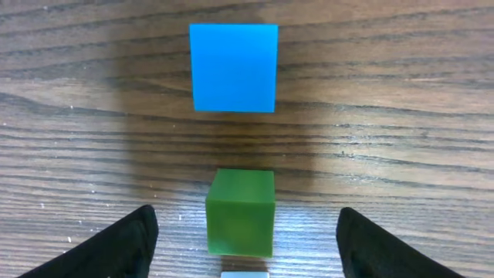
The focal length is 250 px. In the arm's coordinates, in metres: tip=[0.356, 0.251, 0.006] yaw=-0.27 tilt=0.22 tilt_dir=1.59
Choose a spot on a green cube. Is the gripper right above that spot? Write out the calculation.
Green cube: at (240, 202)
Where the gripper would land: (246, 219)
Offset right in the image ~ -0.003 m
Offset up in the image ~ 0.010 m
Image right, in the arm's axes = (cos(yaw), sin(yaw)) = (cos(-0.27), sin(-0.27)) = (0.964, -0.267)
Image up, in the arm's axes = (-sin(yaw), cos(yaw)) = (0.267, 0.964)
Move = offset right * image right + offset up * image up = -0.003 * (0.964, -0.267) + 0.010 * (0.267, 0.964) = (0.000, 0.010) m
New position = tip + move = (0.356, 0.251) + (0.000, 0.010) = (0.356, 0.261) m
Distance to move = sqrt(0.000**2 + 0.010**2) = 0.010 m
Lined up (within 0.02 m)? 0.010 < 0.02, so yes
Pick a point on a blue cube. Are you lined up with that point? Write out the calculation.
Blue cube: at (234, 67)
Where the gripper would land: (246, 219)
Offset right in the image ~ -0.004 m
Offset up in the image ~ 0.057 m
Image right, in the arm's axes = (cos(yaw), sin(yaw)) = (cos(-0.27), sin(-0.27)) = (0.964, -0.267)
Image up, in the arm's axes = (-sin(yaw), cos(yaw)) = (0.267, 0.964)
Move = offset right * image right + offset up * image up = -0.004 * (0.964, -0.267) + 0.057 * (0.267, 0.964) = (0.011, 0.056) m
New position = tip + move = (0.356, 0.251) + (0.011, 0.056) = (0.367, 0.307) m
Distance to move = sqrt(0.011**2 + 0.056**2) = 0.057 m
Lined up (within 0.02 m)? 0.057 >= 0.02, so no
